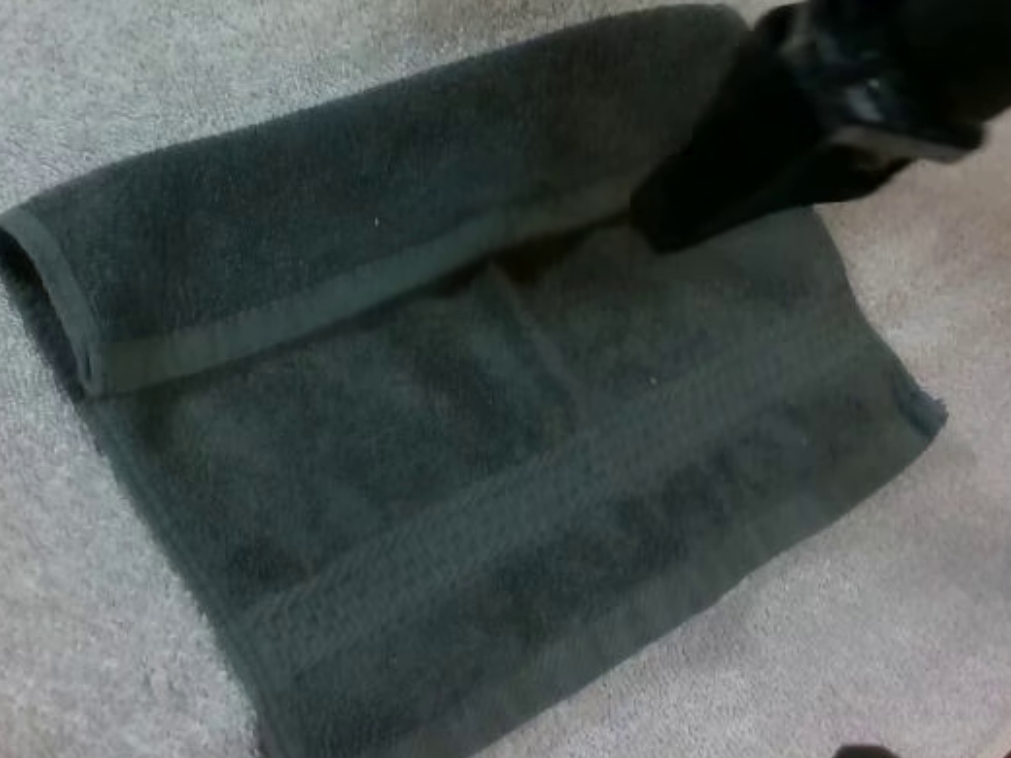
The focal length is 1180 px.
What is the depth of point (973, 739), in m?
0.397
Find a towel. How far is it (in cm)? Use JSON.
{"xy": [463, 453], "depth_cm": 35.8}
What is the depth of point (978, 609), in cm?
41.6
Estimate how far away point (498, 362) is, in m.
0.371
